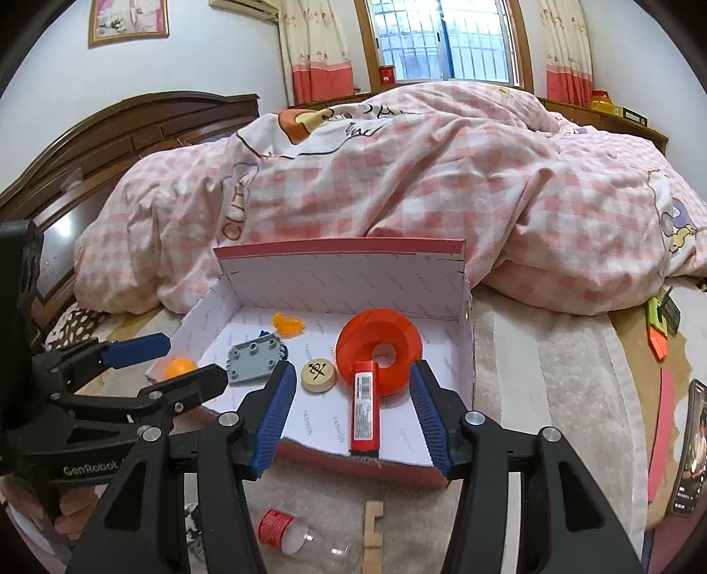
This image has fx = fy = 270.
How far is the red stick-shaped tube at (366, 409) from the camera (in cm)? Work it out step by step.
Real span ≈ 1.9 cm
Opposite edges: (351, 409), (379, 409)
Apparent span = 379 - 351 = 28 px
Depth = focal length * real span / apparent span = 270 * 1.9 / 28 = 18.3 cm
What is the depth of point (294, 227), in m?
0.28
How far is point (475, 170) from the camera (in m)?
0.22
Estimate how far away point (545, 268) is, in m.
0.21
